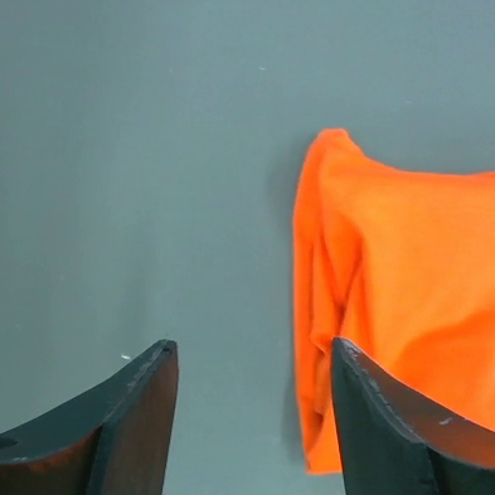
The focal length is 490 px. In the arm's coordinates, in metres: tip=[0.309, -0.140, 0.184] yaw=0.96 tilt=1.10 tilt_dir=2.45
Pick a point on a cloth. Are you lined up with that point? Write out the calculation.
Cloth: at (467, 281)
Spot straight below the gripper: (214, 377)
Error right in the picture: about 0.150 m
Error up in the picture: about 0.056 m
Picture right, in the arm's axes = (cos(yaw), sin(yaw)) = (cos(0.96), sin(0.96)) = (0.574, 0.819)
Picture up, in the arm's axes = (-sin(yaw), cos(yaw)) = (-0.819, 0.574)
Move = error right * picture right + error up * picture up = 0.150 * (0.574, 0.819) + 0.056 * (-0.819, 0.574) = (0.040, 0.155) m
New position = tip + move = (0.309, -0.140) + (0.040, 0.155) = (0.349, 0.015) m
Length of the move = sqrt(0.040^2 + 0.155^2) = 0.160 m
Lined up (within 0.02 m)? 0.160 >= 0.02, so no
